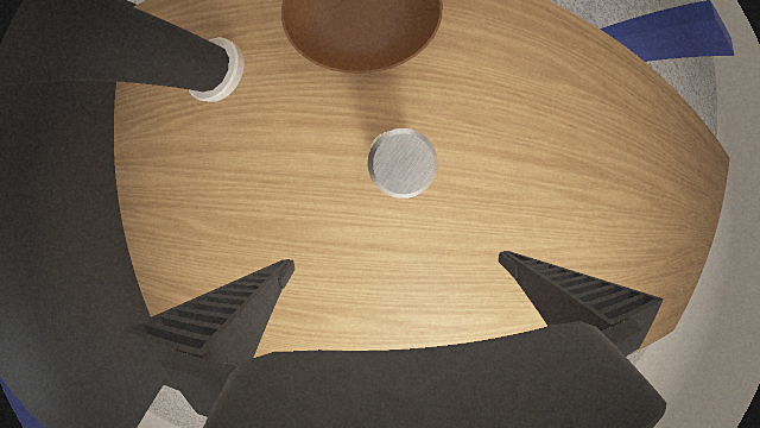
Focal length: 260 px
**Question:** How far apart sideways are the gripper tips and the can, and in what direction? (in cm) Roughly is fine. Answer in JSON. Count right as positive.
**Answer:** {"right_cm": 1}

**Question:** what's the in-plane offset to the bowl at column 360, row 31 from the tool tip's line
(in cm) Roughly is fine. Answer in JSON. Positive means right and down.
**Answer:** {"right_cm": -3, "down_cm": -20}

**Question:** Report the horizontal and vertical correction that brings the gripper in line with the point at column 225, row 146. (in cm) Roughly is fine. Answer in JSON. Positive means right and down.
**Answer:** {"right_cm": -22, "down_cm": -6}

